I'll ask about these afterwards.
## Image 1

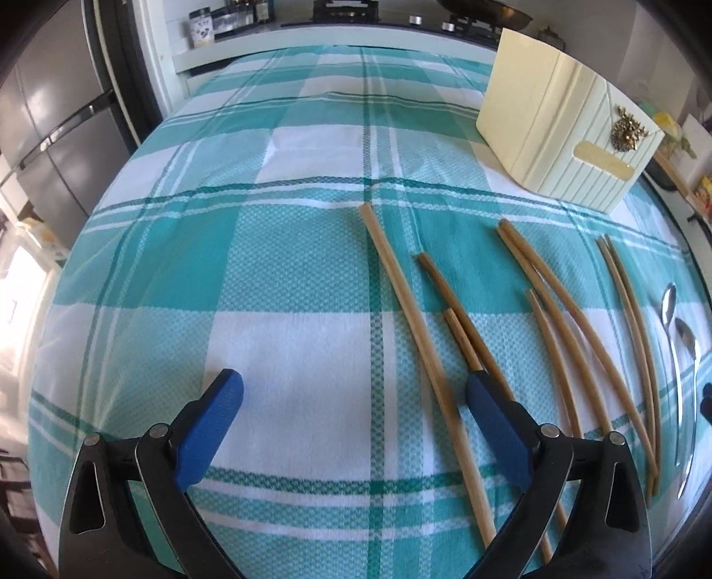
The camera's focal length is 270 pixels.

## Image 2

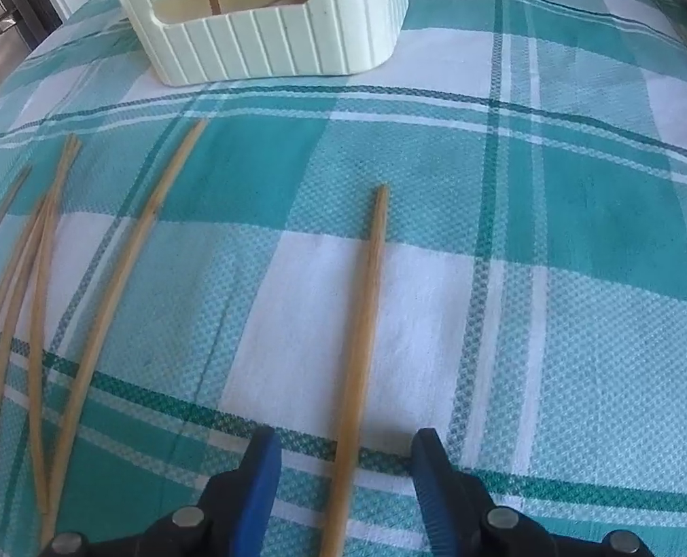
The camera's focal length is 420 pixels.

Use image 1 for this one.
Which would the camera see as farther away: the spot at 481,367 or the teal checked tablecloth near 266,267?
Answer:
The teal checked tablecloth near 266,267.
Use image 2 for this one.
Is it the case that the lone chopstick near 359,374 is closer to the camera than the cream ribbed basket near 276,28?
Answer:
Yes.
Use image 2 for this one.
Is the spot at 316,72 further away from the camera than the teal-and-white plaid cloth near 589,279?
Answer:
Yes.
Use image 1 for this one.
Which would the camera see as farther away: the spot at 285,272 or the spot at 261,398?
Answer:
The spot at 285,272.
